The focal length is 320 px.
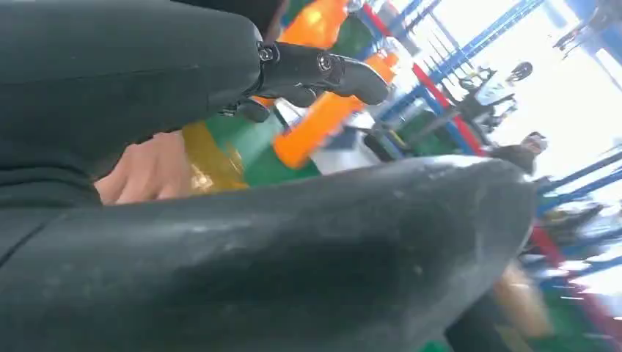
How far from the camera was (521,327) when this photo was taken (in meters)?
0.800

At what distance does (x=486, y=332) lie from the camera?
660mm

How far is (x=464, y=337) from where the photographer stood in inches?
25.32

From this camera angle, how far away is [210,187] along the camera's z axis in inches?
18.23
